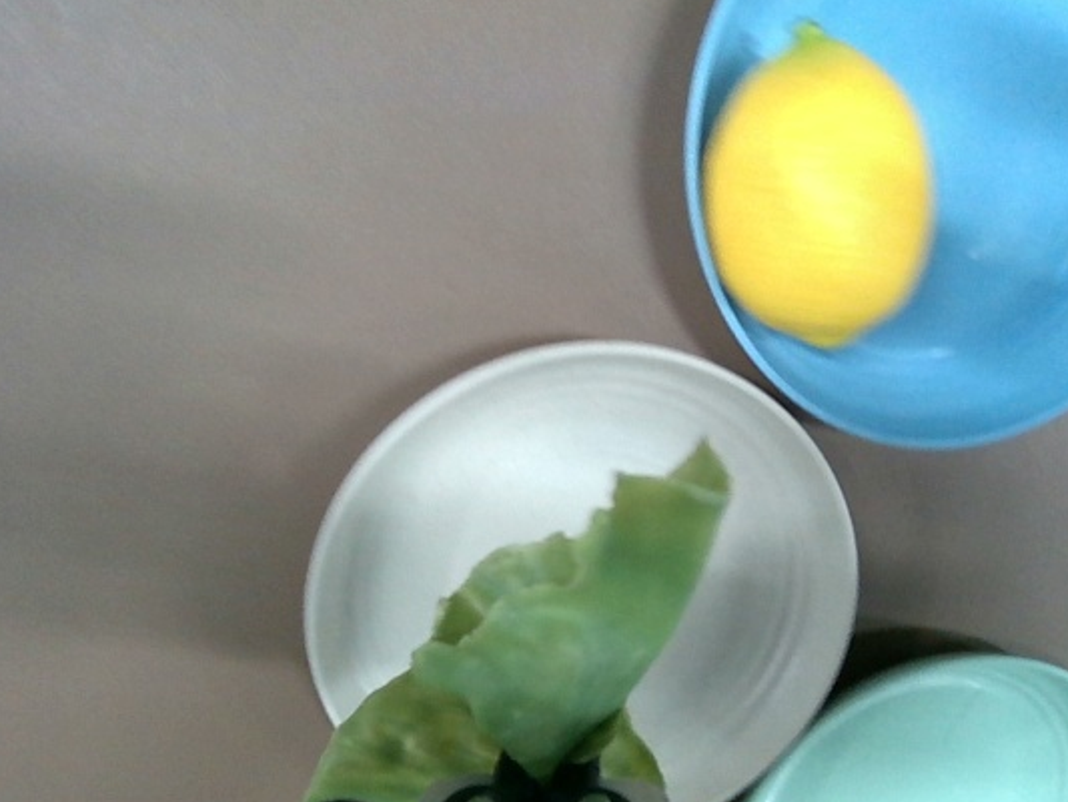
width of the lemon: 0.07 metres.
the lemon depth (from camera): 0.20 metres.
